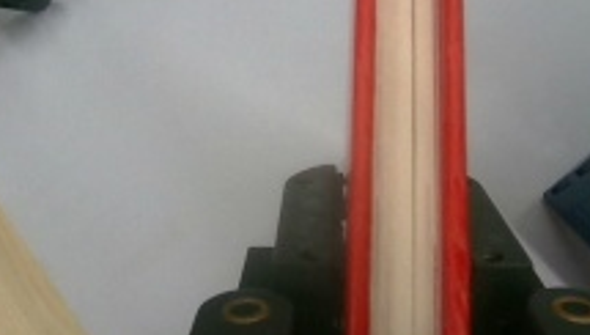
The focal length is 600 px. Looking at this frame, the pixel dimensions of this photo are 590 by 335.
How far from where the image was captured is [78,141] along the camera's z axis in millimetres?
339

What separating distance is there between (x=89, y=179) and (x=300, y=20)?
146 mm

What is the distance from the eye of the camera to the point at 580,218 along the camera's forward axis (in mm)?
271

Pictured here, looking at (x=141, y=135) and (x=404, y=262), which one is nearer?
(x=404, y=262)

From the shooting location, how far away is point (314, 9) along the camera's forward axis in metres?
0.34

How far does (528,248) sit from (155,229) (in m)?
0.19

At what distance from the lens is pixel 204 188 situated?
1.054 ft

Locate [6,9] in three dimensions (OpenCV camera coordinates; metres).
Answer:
(-0.172, -0.095, 0.365)

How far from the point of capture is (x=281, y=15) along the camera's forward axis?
337 millimetres

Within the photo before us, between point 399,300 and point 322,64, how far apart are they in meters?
0.27

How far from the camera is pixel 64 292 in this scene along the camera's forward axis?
1.048 feet

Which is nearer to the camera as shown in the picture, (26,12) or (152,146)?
(152,146)

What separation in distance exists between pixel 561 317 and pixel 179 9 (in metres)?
0.32

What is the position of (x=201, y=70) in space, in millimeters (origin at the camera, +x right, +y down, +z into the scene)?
(-52, -54, 337)

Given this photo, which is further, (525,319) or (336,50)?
(336,50)

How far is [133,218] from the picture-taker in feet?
1.06

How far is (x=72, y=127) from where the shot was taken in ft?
1.12
